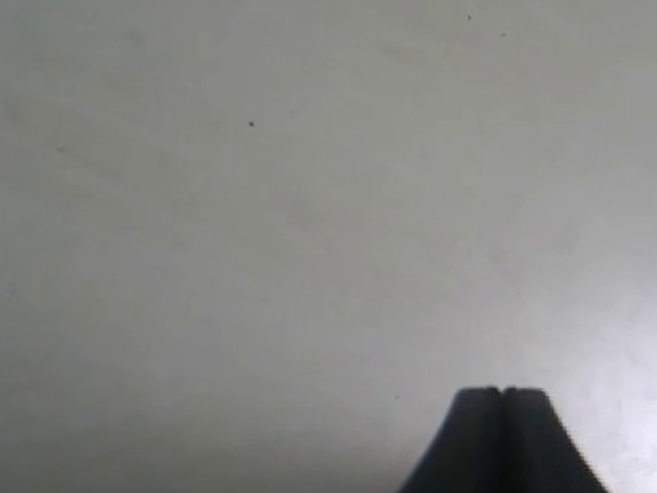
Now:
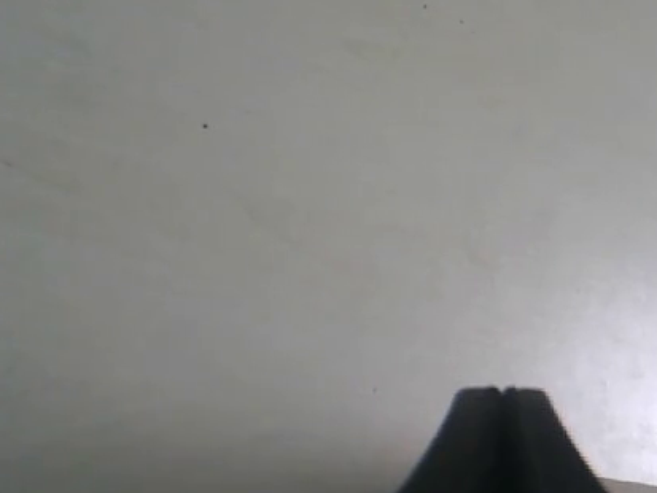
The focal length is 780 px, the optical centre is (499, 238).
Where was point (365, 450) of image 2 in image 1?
[382, 455]
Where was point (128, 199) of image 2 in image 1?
[169, 191]
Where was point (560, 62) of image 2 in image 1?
[594, 80]
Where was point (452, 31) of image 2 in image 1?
[491, 43]
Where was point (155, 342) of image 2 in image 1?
[186, 334]
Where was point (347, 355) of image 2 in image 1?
[371, 358]
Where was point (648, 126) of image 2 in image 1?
out of view
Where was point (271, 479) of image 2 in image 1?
[289, 478]
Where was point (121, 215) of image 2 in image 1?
[162, 206]
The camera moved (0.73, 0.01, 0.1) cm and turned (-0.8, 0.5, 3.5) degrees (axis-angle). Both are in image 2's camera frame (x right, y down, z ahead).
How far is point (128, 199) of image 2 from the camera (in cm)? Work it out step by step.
Same point in image 1: (169, 191)
Lens distortion: small
Corrected for the turn = (169, 191) rotated by (0.8, -0.5, -3.5) degrees = (158, 200)
Shift in x = 158 - 128 = 30 px
Pixels from centre = 158 - 499 = -341 px
Depth = (focal length * move right - pixels from centre * move ahead) / shift = (780 * 0.73 - (-341) * 0.1) / 30 = (569.4 - (-34.1)) / 30 = 603.5 / 30 = 20.1 cm
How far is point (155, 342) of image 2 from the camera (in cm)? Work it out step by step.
Same point in image 1: (186, 334)
Lens distortion: small
Corrected for the turn = (186, 334) rotated by (0.8, -0.5, -3.5) degrees = (185, 342)
Shift in x = 185 - 155 = 30 px
Pixels from centre = 185 - 499 = -314 px
Depth = (focal length * move right - pixels from centre * move ahead) / shift = (780 * 0.73 - (-314) * 0.1) / 30 = (569.4 - (-31.4)) / 30 = 600.8 / 30 = 20.0 cm
